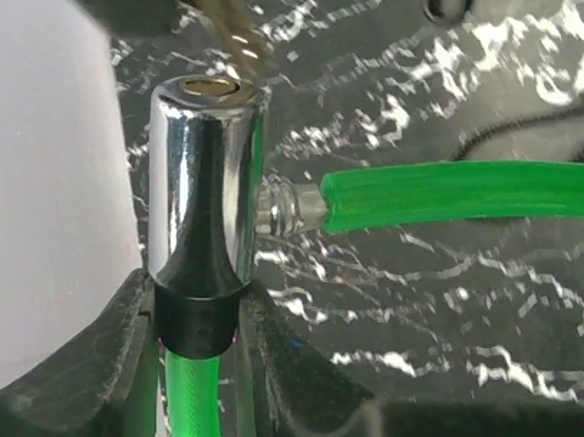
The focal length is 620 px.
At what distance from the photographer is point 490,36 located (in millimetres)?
417

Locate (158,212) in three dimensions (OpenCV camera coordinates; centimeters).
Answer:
(-2.5, -0.1, 11.4)

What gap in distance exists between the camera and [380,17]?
0.47 metres

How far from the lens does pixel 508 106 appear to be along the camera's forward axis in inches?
16.37

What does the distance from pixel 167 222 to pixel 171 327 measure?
0.078 feet

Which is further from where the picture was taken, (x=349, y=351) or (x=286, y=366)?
(x=349, y=351)

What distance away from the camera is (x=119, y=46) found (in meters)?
0.71

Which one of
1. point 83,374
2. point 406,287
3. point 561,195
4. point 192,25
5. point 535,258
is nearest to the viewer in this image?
point 83,374

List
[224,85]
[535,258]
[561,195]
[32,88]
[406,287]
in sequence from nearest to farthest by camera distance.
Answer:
1. [224,85]
2. [561,195]
3. [535,258]
4. [406,287]
5. [32,88]

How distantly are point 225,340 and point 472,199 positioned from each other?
2.31 inches

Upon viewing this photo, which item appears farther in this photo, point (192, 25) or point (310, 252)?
point (192, 25)

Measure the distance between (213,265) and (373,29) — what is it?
0.40 meters

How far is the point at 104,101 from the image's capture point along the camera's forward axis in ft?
2.45

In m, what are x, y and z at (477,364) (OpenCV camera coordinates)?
(0.128, 0.103, 0.457)

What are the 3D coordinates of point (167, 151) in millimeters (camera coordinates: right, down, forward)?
(-22, -12, 107)

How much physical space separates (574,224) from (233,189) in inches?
13.38

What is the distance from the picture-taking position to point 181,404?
0.15 meters

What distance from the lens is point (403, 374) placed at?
501mm

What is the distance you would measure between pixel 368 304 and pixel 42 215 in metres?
0.39

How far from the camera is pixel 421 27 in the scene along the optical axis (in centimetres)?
44.8

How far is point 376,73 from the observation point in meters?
0.48

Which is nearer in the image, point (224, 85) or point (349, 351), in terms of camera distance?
point (224, 85)

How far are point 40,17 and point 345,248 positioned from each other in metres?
0.46
